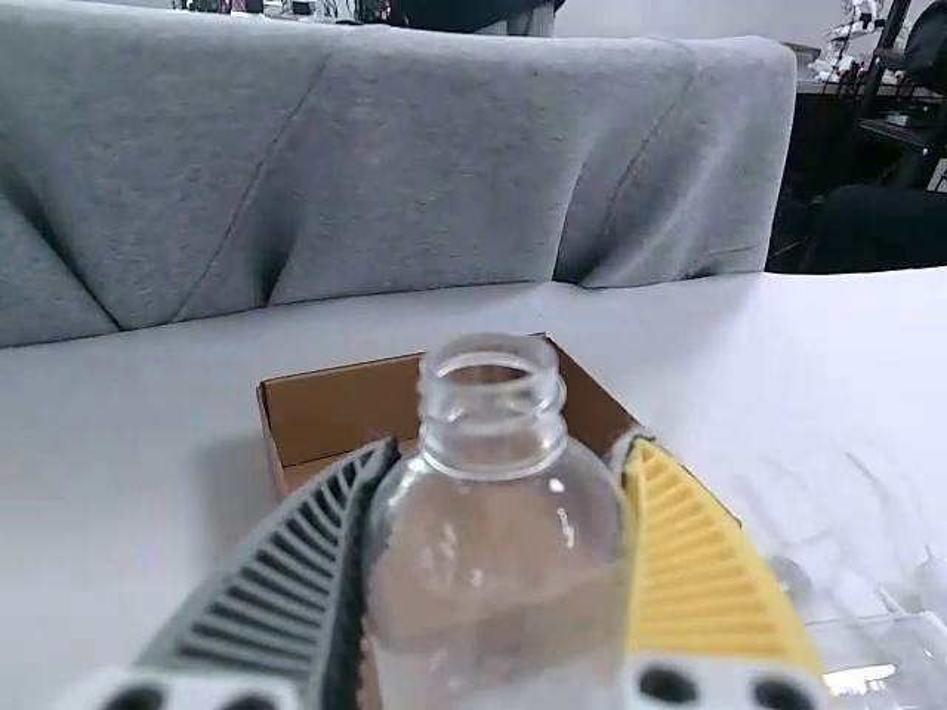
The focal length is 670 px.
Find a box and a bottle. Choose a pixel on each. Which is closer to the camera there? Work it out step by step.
Box: pixel (301, 420), depth ≈ 34.5 cm
Bottle: pixel (497, 543), depth ≈ 9.5 cm
Compare the depths: 9.5 < 34.5
Answer: bottle
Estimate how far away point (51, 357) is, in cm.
46.0
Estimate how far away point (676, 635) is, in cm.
8.1
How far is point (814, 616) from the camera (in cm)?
27.4
